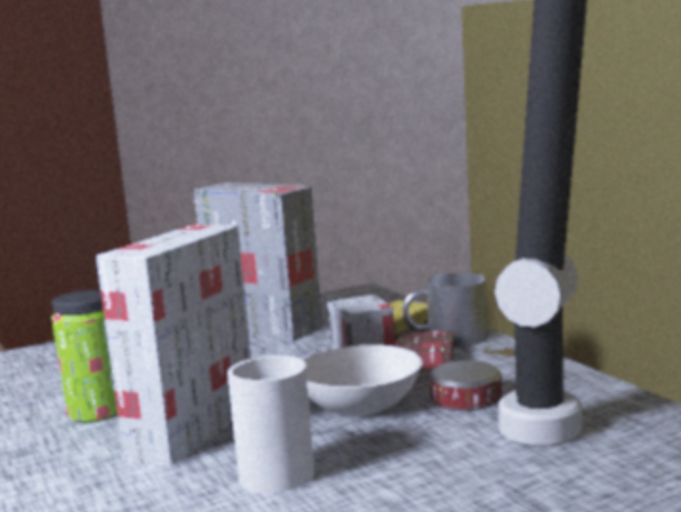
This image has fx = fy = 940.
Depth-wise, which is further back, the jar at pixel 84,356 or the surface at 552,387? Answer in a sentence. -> The jar at pixel 84,356 sits farther back.
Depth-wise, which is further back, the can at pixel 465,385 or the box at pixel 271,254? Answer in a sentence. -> The box sits farther back.
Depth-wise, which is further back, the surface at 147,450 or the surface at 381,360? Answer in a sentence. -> The surface at 381,360 sits farther back.
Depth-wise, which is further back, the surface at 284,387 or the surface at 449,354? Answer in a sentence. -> The surface at 449,354 sits farther back.
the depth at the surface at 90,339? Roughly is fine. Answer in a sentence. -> It's roughly 43 in from the lens.
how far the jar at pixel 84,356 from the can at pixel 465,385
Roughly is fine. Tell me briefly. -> About 17 in.
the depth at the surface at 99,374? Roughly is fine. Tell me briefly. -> Approximately 44 in.
